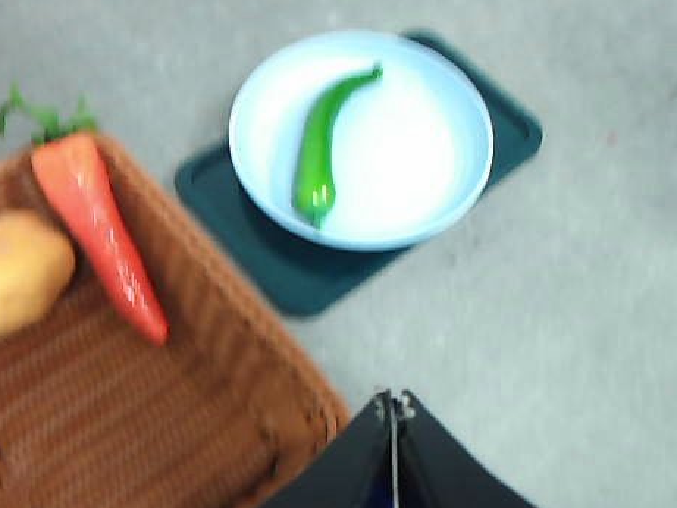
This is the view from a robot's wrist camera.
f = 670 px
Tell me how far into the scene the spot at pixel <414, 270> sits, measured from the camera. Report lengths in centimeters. 48.9 centimeters
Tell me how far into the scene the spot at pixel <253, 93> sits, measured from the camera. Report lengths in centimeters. 56.4 centimeters
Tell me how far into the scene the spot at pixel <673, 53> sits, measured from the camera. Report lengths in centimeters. 61.5 centimeters
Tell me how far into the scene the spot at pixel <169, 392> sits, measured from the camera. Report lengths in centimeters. 43.0 centimeters
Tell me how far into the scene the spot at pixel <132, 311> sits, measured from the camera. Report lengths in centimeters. 43.6 centimeters
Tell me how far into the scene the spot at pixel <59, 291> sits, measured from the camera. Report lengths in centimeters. 44.2 centimeters
